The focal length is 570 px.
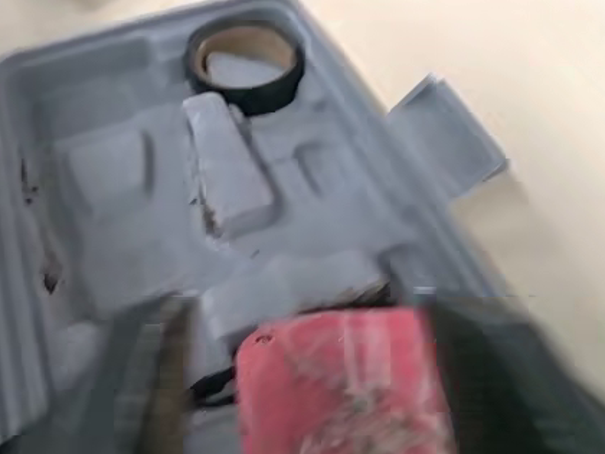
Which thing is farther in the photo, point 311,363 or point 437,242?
point 437,242

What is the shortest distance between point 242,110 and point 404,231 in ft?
0.242

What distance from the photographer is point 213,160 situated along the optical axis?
184 millimetres

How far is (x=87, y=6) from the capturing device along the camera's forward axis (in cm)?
26.6

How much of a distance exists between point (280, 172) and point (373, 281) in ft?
0.168

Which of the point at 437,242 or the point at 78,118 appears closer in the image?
the point at 437,242

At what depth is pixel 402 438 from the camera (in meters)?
0.119

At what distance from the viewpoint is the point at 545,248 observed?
0.615ft

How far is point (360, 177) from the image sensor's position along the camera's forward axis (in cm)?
18.6

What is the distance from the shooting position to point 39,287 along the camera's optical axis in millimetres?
156

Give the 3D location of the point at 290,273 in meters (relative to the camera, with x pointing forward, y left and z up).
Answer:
(0.161, 0.004, -0.013)

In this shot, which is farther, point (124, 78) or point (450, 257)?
point (124, 78)

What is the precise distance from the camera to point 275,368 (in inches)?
5.07

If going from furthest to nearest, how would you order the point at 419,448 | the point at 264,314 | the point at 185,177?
the point at 185,177, the point at 264,314, the point at 419,448

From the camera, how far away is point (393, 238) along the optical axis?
0.561 ft

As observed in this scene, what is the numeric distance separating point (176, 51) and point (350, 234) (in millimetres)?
99

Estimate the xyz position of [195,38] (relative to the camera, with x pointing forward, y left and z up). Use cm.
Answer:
(21.1, 4.0, 6.9)

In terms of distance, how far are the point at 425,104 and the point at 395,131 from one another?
15mm

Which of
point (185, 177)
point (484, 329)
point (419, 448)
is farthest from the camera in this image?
point (185, 177)

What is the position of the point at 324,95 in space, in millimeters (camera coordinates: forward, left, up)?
(205, -7, 46)

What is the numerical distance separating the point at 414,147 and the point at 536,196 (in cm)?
5.0

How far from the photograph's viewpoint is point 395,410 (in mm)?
123

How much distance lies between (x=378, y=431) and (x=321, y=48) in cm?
14.2
